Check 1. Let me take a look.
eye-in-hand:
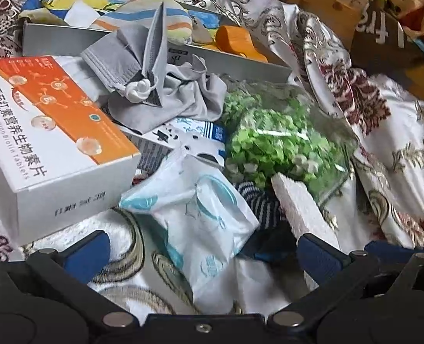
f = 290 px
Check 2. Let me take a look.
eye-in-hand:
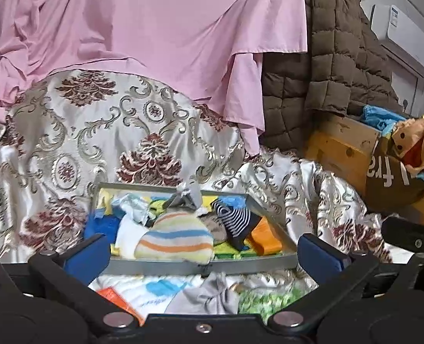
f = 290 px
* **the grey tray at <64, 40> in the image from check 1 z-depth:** 9.1 in
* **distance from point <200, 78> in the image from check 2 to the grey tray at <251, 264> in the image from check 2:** 32.6 in
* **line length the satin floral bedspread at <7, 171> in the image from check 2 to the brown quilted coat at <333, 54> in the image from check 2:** 34.4 in
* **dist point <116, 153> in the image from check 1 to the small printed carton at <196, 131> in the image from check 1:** 3.9 in
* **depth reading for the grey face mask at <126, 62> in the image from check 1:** 7.8 in
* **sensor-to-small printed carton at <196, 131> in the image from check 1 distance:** 9.3 in
